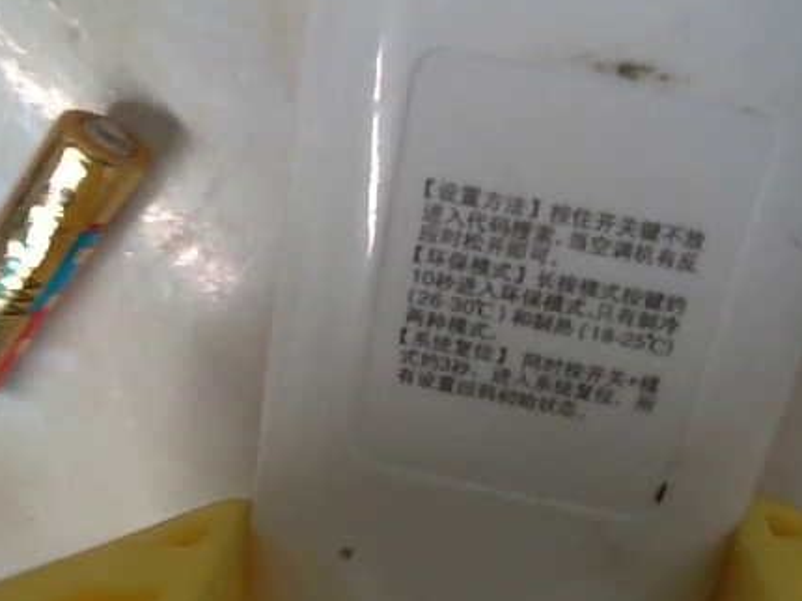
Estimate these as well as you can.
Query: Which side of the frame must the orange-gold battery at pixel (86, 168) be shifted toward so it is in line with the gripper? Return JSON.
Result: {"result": "right"}
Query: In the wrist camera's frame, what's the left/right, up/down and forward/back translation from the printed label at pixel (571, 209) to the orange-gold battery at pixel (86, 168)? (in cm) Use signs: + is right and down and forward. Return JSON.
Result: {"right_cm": -5.1, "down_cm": -0.5, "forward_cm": 1.1}
